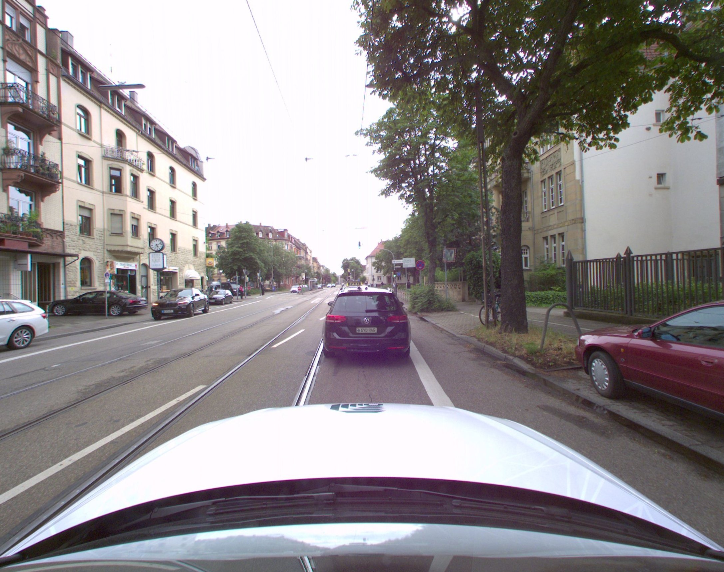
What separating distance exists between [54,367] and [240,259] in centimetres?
5397

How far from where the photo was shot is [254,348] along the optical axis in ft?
24.8

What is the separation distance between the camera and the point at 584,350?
4.95 meters

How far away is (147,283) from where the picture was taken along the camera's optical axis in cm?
2870

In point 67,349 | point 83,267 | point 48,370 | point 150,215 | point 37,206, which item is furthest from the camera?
point 150,215

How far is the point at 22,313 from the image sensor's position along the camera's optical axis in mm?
9097

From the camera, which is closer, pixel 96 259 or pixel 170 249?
pixel 96 259

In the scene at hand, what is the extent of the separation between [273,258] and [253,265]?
36.6 ft

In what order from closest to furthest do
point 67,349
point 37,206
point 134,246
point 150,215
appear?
point 67,349 → point 37,206 → point 134,246 → point 150,215

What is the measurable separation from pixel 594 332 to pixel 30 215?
2684cm

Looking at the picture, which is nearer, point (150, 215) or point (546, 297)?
point (546, 297)

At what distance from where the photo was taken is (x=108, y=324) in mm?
15125

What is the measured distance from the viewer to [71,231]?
20500 mm

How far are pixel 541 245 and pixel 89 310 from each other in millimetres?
29307

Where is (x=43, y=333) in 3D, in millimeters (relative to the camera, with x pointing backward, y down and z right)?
(-9626, 1440, -9768)

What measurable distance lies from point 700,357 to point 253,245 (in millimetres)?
62992

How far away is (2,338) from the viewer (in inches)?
329

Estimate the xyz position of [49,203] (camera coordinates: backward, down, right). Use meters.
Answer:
(-18.92, -4.91, -18.96)

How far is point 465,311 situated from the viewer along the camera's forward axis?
15.9 meters

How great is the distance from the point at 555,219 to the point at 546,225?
3.10 feet

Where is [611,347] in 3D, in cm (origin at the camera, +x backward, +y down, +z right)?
(-435, 79, 327)

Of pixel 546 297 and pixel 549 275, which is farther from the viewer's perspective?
pixel 549 275

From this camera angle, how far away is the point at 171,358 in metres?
6.99
